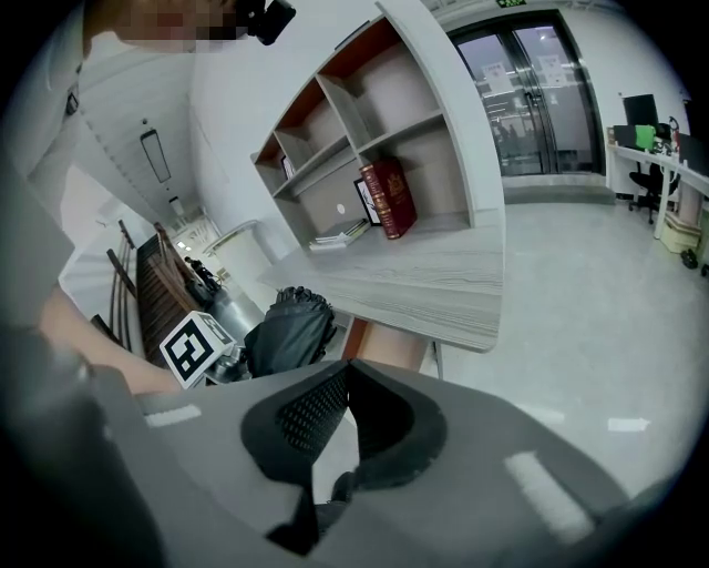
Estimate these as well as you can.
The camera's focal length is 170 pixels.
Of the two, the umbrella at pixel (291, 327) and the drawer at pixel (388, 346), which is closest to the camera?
the umbrella
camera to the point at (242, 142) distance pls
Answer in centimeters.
approx. 78.3 cm
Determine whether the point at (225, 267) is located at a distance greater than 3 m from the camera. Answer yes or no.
no
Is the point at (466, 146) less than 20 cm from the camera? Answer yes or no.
no
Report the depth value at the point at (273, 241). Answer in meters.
approx. 1.444 m
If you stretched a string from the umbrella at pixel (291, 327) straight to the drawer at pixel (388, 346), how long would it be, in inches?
approx. 9.5 in
